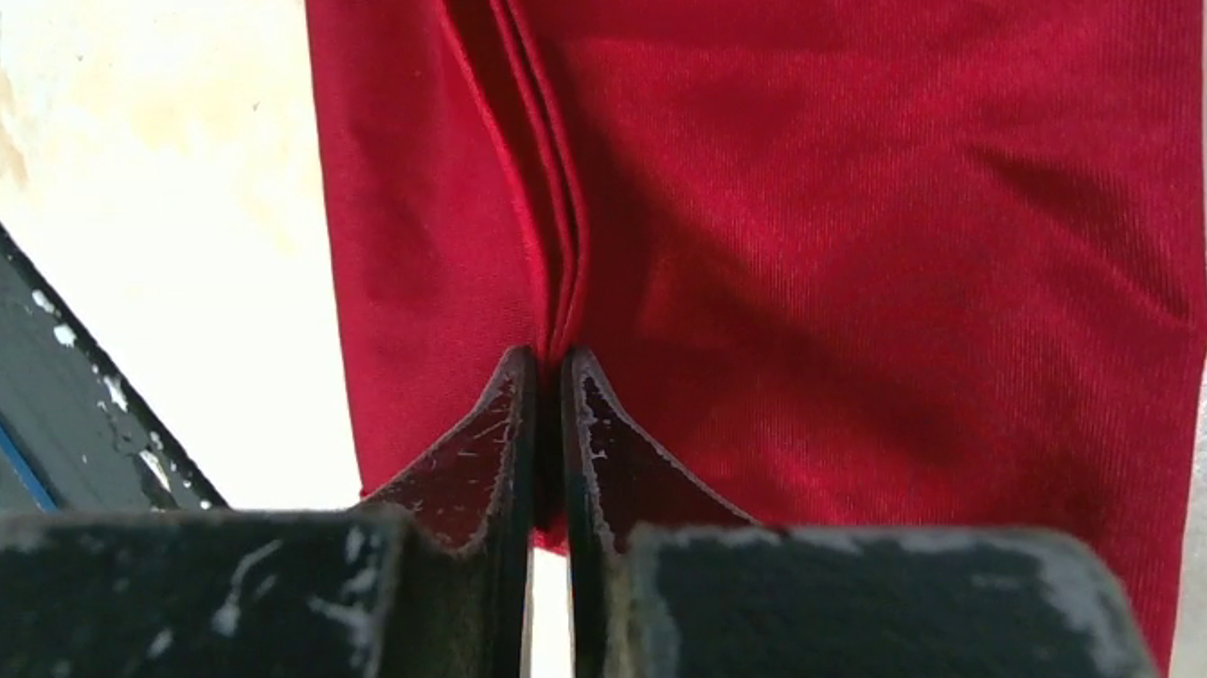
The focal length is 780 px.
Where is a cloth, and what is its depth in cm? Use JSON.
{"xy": [758, 72], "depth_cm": 13.2}
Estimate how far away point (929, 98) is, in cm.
11.9
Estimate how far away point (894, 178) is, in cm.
12.2
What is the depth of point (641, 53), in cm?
14.2
